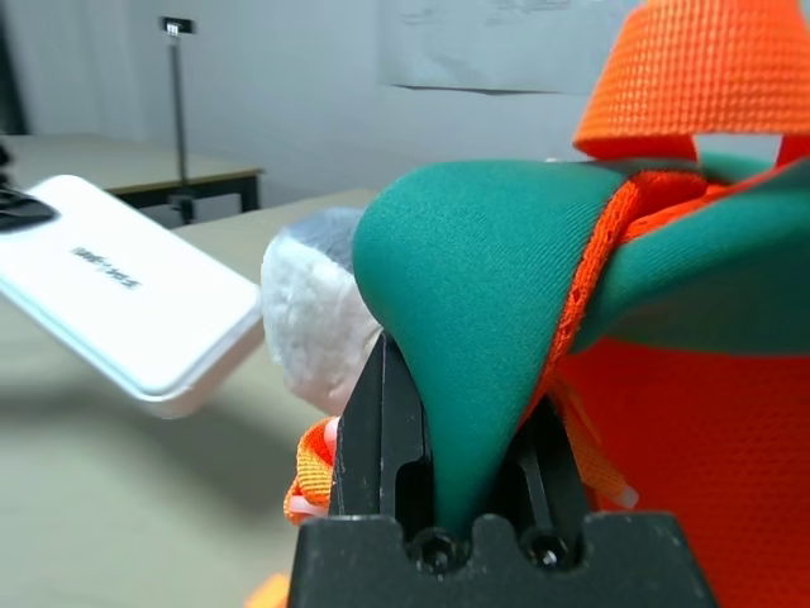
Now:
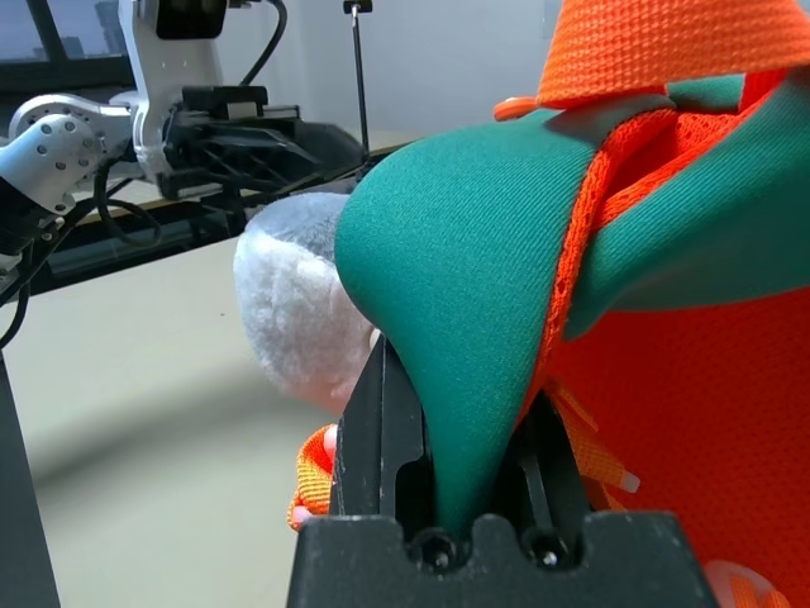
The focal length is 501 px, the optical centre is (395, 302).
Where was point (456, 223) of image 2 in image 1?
moved
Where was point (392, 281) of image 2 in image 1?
moved
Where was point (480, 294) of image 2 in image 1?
moved
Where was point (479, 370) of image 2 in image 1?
moved
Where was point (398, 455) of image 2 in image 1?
on the gripper
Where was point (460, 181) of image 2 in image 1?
moved
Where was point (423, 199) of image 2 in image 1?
moved
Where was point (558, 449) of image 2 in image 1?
on the gripper
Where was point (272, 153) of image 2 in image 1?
out of view
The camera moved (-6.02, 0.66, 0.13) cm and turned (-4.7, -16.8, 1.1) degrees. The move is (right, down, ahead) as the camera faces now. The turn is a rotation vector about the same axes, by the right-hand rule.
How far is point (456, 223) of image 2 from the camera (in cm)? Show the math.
Match in image 1: it moved, so can't triangulate
Depth by eye ≈ 7.8 cm
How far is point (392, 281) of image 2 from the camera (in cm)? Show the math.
Match in image 1: it moved, so can't triangulate
Depth by eye ≈ 8.4 cm
